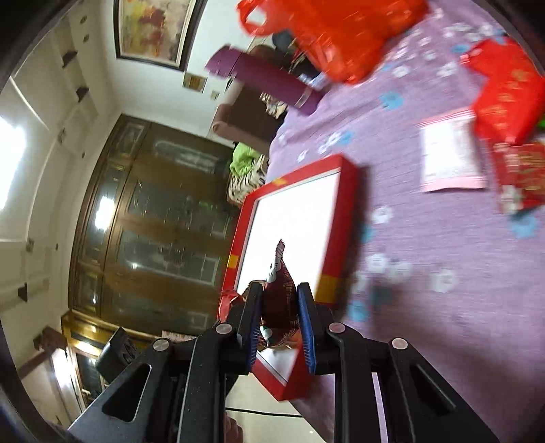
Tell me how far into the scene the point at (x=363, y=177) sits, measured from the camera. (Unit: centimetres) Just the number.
20.3
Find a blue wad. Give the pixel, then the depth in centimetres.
no blue wad in view
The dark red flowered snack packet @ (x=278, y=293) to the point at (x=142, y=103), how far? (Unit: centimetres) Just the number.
353.6
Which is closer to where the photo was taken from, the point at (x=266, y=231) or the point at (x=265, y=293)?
point at (x=265, y=293)
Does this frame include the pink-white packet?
yes
